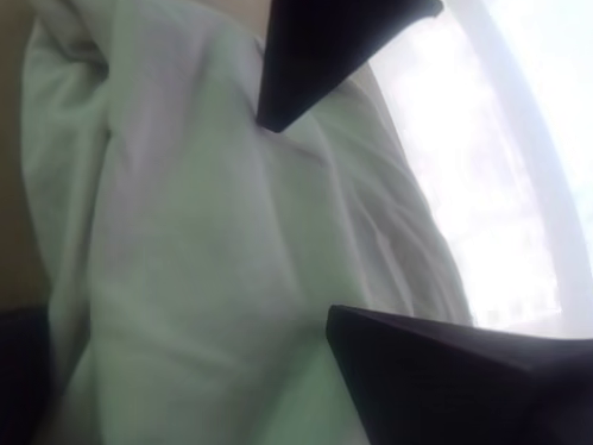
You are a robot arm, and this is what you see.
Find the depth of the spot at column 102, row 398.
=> 0.078 metres.
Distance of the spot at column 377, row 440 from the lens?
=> 0.082 metres.
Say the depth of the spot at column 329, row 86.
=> 0.131 metres.
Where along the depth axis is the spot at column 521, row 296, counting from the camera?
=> 0.518 metres.
